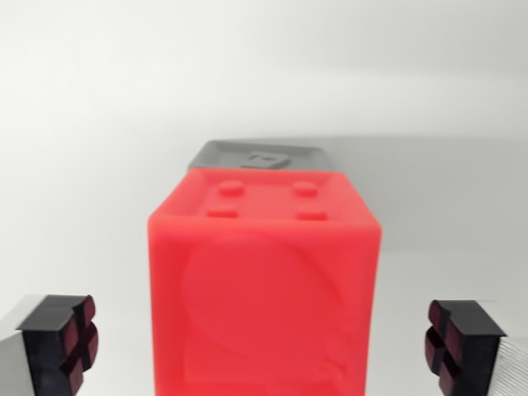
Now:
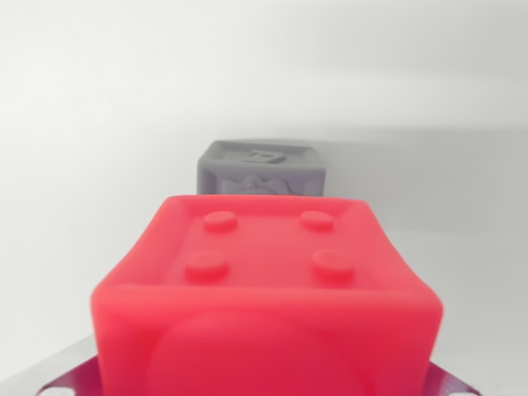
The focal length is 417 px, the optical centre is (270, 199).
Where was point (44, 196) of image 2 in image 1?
[16, 205]
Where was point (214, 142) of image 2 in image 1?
[209, 142]
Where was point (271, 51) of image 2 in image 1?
[272, 38]
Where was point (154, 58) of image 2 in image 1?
[138, 47]
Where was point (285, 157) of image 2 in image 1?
[290, 160]
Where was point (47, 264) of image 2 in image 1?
[21, 280]
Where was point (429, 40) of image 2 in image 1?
[453, 24]
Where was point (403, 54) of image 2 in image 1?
[424, 40]
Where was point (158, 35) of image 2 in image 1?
[143, 19]
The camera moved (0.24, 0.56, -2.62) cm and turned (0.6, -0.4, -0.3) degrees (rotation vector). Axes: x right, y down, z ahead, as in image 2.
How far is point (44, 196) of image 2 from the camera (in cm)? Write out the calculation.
Same point in image 1: (16, 205)
Lens distortion: small
Without the rotation = (16, 205) rotated by (-0.6, 0.4, 0.3) degrees = (20, 208)
Disparity in x = 20 − 44 = -24 px
Pixels from centre = 20 − 270 = -250 px
Depth = (focal length × move right − pixels from centre × move ahead) ÷ disparity = (417 × 0.24 − (-250) × (-2.62)) ÷ (-24) = (100.08 − 655) ÷ (-24) = -554.92 ÷ (-24) = 23.1 cm
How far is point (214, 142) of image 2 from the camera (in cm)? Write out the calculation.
Same point in image 1: (209, 142)
Lens distortion: small
Without the rotation = (209, 142) rotated by (-0.6, 0.4, 0.3) degrees = (212, 146)
Disparity in y = 146 − 142 = 4 px, too small to triangulate
Estimated depth ≈ 22.0 cm
